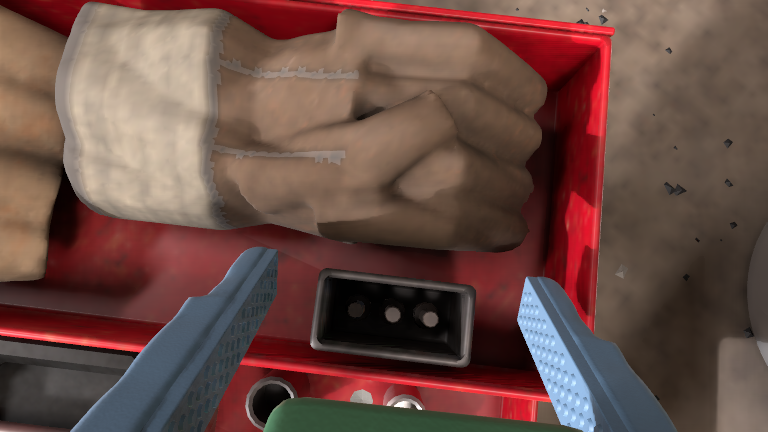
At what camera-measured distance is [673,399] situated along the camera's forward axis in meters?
0.369

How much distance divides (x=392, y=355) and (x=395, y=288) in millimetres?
45

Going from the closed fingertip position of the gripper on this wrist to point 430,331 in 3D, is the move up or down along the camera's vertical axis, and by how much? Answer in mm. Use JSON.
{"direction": "down", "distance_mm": 25}

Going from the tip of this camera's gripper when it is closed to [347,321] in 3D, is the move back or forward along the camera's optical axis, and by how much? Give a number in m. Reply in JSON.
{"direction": "forward", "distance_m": 0.042}

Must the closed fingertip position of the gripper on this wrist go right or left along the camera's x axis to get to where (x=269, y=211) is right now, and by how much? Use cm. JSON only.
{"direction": "left", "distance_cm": 4.6}

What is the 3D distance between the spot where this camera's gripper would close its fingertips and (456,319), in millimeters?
37

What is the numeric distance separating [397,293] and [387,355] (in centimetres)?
4.4

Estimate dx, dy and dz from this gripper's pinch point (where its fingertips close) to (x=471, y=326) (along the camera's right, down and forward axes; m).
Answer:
(0.025, 0.015, 0.004)

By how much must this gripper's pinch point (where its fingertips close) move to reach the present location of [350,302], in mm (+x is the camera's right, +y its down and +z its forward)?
(-19, 12, 38)

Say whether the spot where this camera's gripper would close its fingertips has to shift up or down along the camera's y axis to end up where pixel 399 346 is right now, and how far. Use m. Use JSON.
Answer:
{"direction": "down", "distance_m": 0.025}

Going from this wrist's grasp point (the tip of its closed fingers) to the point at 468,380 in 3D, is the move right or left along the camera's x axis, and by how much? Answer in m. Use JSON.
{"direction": "right", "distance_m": 0.024}

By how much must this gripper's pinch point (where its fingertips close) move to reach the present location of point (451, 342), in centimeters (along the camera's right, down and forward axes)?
(2.1, 2.7, 3.0)

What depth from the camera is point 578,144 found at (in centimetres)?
19.5

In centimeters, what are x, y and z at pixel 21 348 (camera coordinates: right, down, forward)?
(-15.8, 5.8, 21.8)

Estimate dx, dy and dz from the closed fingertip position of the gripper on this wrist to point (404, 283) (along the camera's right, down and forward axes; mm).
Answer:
(2, 0, 6)

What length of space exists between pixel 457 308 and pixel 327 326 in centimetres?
5.1

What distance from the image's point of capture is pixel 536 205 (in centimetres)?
22.0

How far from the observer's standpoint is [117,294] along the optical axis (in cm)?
21.5

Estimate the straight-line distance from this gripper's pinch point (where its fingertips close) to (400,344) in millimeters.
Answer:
34

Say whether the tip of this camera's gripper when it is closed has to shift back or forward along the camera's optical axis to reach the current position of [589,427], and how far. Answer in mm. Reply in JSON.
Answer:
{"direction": "back", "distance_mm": 63}
